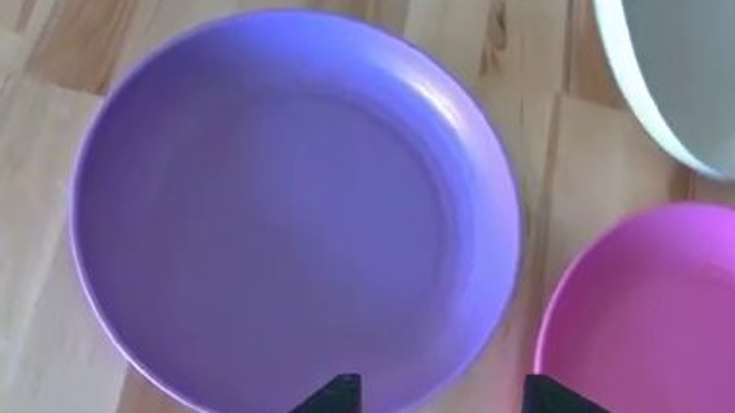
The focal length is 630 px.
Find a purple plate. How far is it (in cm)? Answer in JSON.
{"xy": [297, 216], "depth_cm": 29.9}
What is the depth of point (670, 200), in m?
0.35
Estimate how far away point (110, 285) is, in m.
0.26
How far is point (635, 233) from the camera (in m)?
0.32
